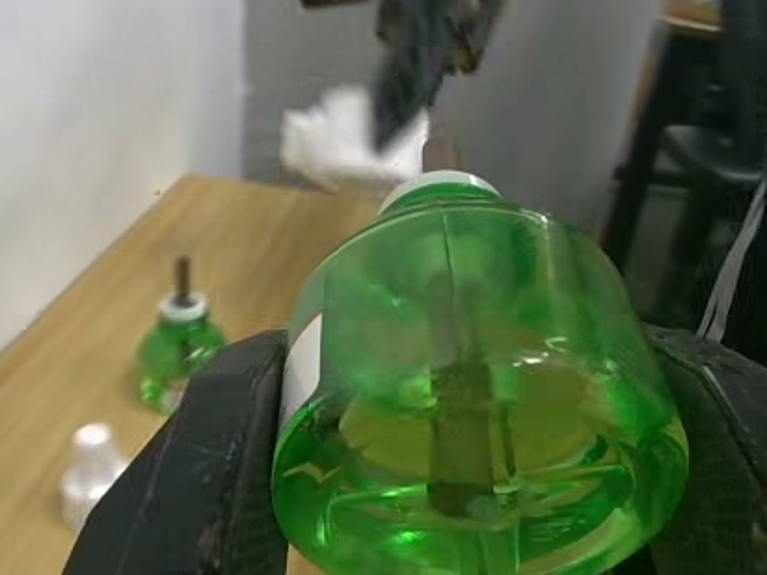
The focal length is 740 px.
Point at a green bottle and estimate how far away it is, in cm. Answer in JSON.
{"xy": [499, 401], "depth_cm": 6.8}
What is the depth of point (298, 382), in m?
0.07
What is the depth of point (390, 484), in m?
0.07
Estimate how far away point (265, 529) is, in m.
0.07
